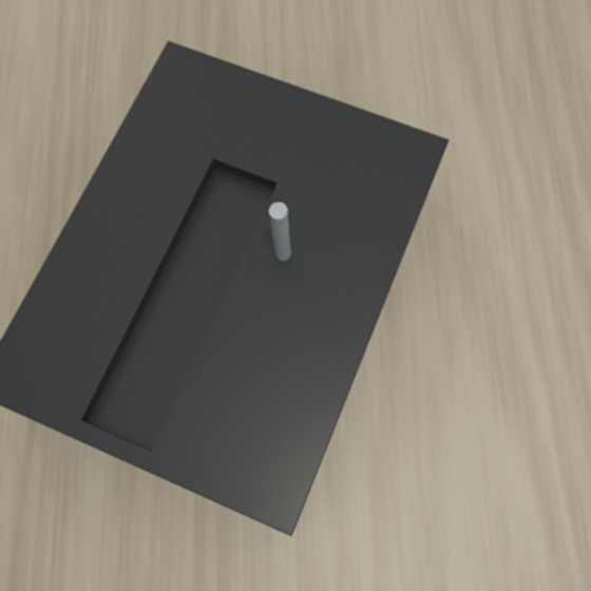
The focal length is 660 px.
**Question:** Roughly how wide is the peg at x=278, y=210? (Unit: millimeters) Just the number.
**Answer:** 6

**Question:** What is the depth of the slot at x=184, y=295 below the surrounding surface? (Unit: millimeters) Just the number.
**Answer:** 8

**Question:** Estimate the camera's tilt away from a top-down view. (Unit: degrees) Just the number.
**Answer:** 17

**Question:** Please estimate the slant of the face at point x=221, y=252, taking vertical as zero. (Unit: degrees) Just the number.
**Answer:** 90

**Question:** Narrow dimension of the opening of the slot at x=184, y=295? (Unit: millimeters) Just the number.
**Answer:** 29

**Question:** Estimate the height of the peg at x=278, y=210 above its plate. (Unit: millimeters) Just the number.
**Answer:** 40

